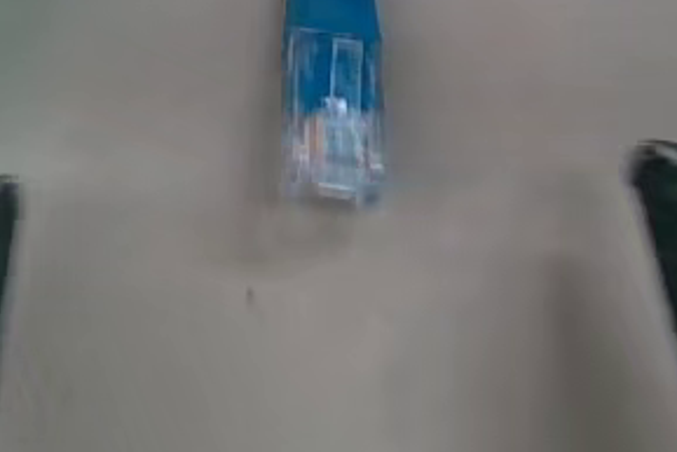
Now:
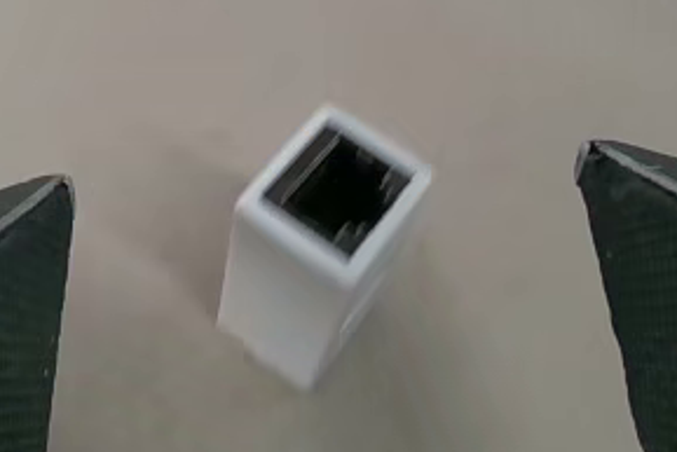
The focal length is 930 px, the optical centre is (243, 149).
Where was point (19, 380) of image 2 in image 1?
on the gripper
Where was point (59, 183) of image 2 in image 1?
on the gripper
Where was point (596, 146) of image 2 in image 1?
on the gripper
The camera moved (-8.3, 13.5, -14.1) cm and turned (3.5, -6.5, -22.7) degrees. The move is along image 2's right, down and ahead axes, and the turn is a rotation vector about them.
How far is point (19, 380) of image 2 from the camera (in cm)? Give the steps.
Match in image 1: it moves with the camera, so can't triangulate
Depth by eye ≈ 8.2 cm
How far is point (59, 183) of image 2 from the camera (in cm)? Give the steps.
Match in image 1: it moves with the camera, so can't triangulate
Depth by eye ≈ 10.2 cm
